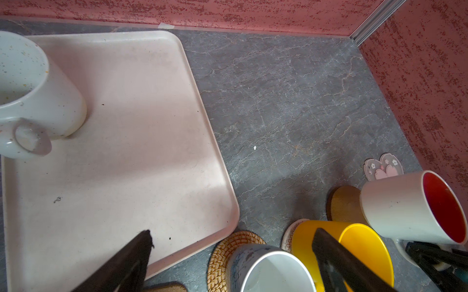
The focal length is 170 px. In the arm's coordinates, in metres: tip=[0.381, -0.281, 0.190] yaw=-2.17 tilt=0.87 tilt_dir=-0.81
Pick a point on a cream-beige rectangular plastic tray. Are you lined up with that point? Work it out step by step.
Cream-beige rectangular plastic tray: at (135, 174)
Where the gripper would land if lowered straight down: (202, 224)
Gap right in the picture ≈ -0.104 m
Gap up in the picture ≈ 0.067 m
Picture right, in the arm's axes = (cos(yaw), sin(yaw)) = (cos(-2.17), sin(-2.17)) = (-0.564, -0.826)
Picture up, in the arm's axes = (-sin(yaw), cos(yaw)) = (0.826, -0.564)
Move = gap right * picture right + gap up * picture up = -0.104 * (-0.564, -0.826) + 0.067 * (0.826, -0.564) = (0.114, 0.048) m
Goal = tip + move = (0.381, -0.281) + (0.114, 0.048) = (0.495, -0.233) m
Length of the move = sqrt(0.114^2 + 0.048^2) = 0.124 m
Lined up (within 0.02 m)? 0.124 >= 0.02, so no
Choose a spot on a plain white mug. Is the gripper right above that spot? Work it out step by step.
Plain white mug: at (43, 104)
Where the gripper would land if lowered straight down: (202, 224)
Gap right in the picture ≈ -0.183 m
Gap up in the picture ≈ 0.116 m
Picture right, in the arm's axes = (cos(yaw), sin(yaw)) = (cos(-2.17), sin(-2.17)) = (-0.564, -0.826)
Picture up, in the arm's axes = (-sin(yaw), cos(yaw)) = (0.826, -0.564)
Move = gap right * picture right + gap up * picture up = -0.183 * (-0.564, -0.826) + 0.116 * (0.826, -0.564) = (0.199, 0.086) m
Goal = tip + move = (0.381, -0.281) + (0.199, 0.086) = (0.580, -0.195) m
Length of the move = sqrt(0.199^2 + 0.086^2) = 0.217 m
Lined up (within 0.02 m)? 0.217 >= 0.02, so no
